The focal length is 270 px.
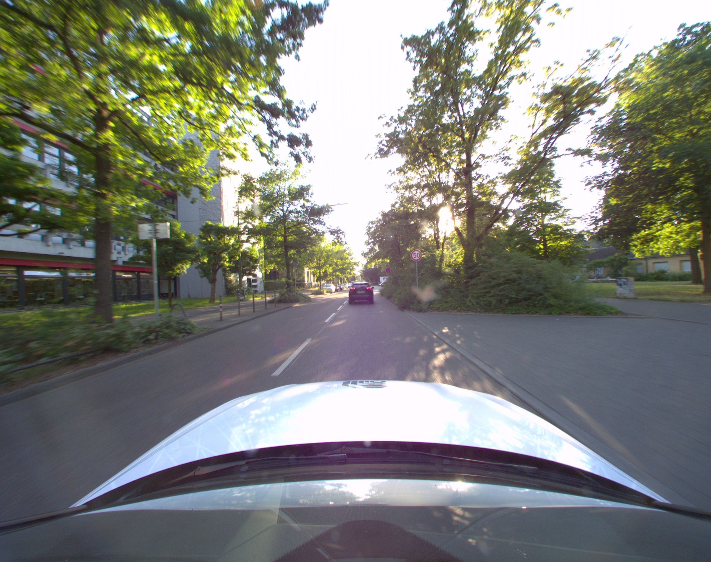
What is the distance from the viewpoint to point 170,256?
16654mm

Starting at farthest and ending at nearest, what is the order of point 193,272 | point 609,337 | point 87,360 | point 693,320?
1. point 193,272
2. point 693,320
3. point 609,337
4. point 87,360

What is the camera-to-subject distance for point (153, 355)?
605 centimetres

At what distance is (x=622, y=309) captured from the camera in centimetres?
952

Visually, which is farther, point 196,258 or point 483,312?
point 196,258

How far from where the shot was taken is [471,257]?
1394cm

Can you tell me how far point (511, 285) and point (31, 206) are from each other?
17.5 m

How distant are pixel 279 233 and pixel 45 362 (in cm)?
1802

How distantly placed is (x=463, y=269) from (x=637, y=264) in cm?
3997

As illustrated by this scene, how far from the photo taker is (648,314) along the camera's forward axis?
8.30 metres

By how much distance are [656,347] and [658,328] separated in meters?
2.31

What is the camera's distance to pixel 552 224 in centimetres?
2432

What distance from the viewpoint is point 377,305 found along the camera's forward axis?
57.3 ft

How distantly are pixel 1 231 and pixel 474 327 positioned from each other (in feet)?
51.7

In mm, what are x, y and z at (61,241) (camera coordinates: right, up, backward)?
(-21099, 2662, -18736)

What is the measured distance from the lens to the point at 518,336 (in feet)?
21.7

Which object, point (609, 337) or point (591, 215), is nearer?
point (609, 337)

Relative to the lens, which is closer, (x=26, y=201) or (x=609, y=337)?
(x=609, y=337)

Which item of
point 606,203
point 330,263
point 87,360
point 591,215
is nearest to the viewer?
point 87,360

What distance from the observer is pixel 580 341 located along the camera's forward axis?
19.0ft

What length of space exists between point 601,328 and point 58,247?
94.1ft

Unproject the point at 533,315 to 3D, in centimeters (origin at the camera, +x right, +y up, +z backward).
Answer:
(617, -125, -947)

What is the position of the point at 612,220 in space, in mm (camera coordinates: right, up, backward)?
(13876, 3199, -14660)
